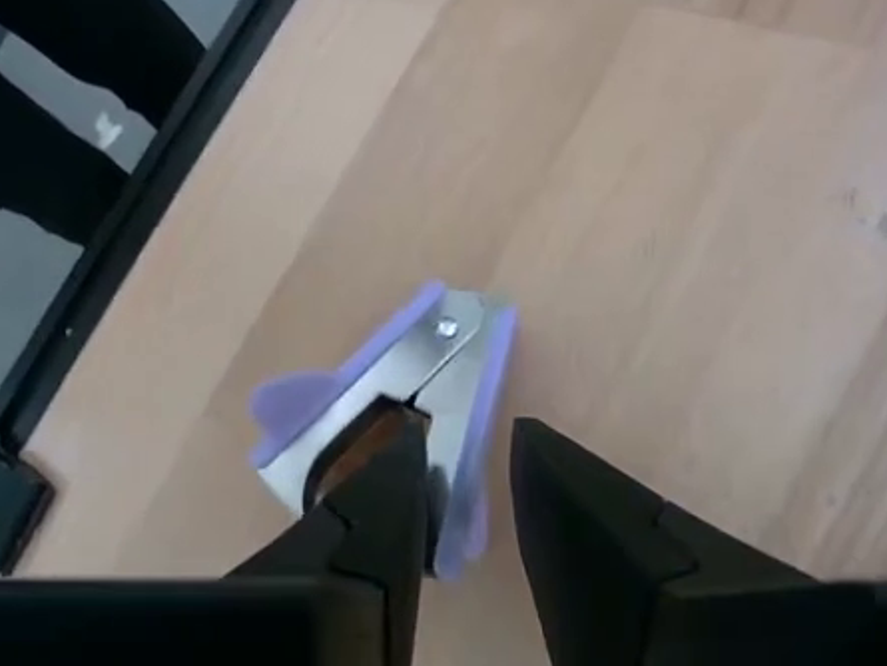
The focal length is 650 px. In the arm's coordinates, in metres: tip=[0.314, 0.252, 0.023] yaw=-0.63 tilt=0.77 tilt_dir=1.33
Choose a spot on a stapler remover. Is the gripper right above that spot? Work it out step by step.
Stapler remover: pixel (479, 399)
Spot straight below the gripper: (477, 452)
Gap right in the image ≈ 0.000 m
Gap up in the image ≈ 0.011 m
Image right, in the arm's axes = (cos(yaw), sin(yaw)) = (cos(-0.63), sin(-0.63)) = (0.808, -0.589)
Image up, in the arm's axes = (-sin(yaw), cos(yaw)) = (0.589, 0.808)
Move = gap right × image right + gap up × image up = 0.000 × (0.808, -0.589) + 0.011 × (0.589, 0.808) = (0.006, 0.009) m
Target = tip + move = (0.314, 0.252) + (0.006, 0.009) = (0.320, 0.261) m
Distance to move = √(0.006² + 0.009²) = 0.011 m
Lined up (within 0.02 m)? 0.011 < 0.02, so yes
